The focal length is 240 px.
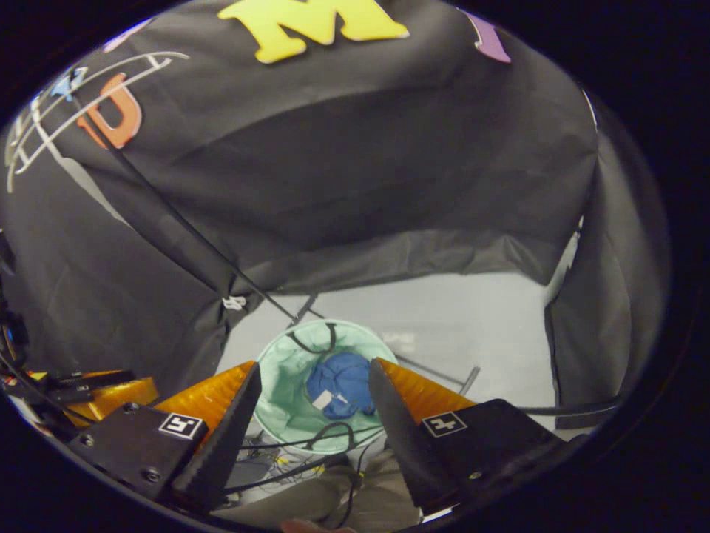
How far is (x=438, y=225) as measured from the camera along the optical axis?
2.313 feet

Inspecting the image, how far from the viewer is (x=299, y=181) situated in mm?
555

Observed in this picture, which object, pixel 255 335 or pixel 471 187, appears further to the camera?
pixel 255 335

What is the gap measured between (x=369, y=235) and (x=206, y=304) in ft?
2.684

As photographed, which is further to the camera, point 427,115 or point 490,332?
point 490,332

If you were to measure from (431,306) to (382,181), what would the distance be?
0.488 meters

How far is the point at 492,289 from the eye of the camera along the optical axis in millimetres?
723

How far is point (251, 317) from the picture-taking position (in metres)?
0.993

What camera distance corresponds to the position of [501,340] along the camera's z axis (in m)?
0.627

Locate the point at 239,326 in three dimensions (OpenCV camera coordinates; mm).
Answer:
(-535, 322, 993)

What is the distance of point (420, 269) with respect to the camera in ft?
2.712

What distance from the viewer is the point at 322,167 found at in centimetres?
52.1

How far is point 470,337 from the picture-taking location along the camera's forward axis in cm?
66.8

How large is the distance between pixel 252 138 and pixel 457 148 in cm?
49.4

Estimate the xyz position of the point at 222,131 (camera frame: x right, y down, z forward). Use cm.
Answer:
(-29.2, -36.9, 40.8)

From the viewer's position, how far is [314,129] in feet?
1.426

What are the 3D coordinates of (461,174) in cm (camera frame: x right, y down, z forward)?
(29.9, -27.7, 55.3)

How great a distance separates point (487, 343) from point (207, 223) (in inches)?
39.80

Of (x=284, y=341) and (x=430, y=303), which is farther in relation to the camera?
(x=430, y=303)

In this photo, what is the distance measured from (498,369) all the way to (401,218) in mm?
614

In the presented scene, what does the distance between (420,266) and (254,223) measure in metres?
0.579

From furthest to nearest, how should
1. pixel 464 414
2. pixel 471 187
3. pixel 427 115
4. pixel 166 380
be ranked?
pixel 166 380 → pixel 471 187 → pixel 427 115 → pixel 464 414

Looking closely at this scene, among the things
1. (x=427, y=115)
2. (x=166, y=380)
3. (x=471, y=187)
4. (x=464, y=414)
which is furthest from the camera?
(x=166, y=380)
